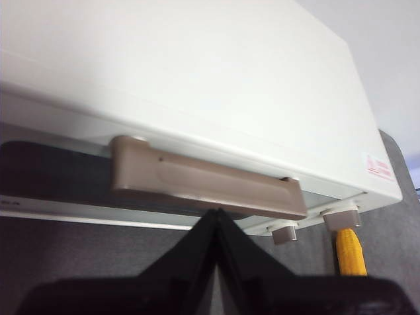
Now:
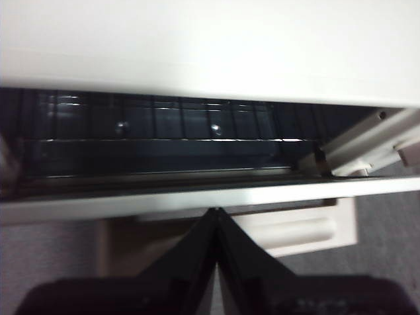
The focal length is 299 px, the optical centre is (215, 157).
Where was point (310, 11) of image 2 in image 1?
[268, 117]
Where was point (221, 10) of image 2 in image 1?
[214, 105]
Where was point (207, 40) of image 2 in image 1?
[204, 124]
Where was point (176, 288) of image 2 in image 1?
on the gripper
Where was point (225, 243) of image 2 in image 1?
on the gripper
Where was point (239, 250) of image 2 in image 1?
on the gripper
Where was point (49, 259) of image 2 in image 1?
out of view
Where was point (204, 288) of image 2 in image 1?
on the gripper
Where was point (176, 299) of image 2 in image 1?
on the gripper
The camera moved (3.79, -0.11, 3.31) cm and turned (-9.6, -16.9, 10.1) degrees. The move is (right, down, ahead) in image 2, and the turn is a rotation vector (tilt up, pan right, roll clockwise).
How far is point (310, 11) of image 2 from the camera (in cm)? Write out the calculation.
In image 1: (268, 117)
Lens distortion: small
Corrected for the turn = (268, 117) rotated by (9.6, 16.9, -10.1) degrees = (357, 39)
Shift in x = 357 - 310 = 47 px
Pixels from centre = 357 - 215 = 142 px
Depth = (focal length · move right - pixels from centre · move ahead) / shift = (299 · 3.79 - 142 · 3.31) / 47 = (1133.21 - 470.02) / 47 = 663.19 / 47 = 14.1 cm
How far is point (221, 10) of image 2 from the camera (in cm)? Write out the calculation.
In image 1: (214, 105)
Lens distortion: small
Corrected for the turn = (214, 105) rotated by (9.6, 16.9, -10.1) degrees = (292, 41)
Shift in x = 292 - 221 = 71 px
Pixels from centre = 292 - 215 = 77 px
Depth = (focal length · move right - pixels from centre · move ahead) / shift = (299 · 3.79 - 77 · 3.31) / 71 = (1133.21 - 254.87) / 71 = 878.34 / 71 = 12.4 cm
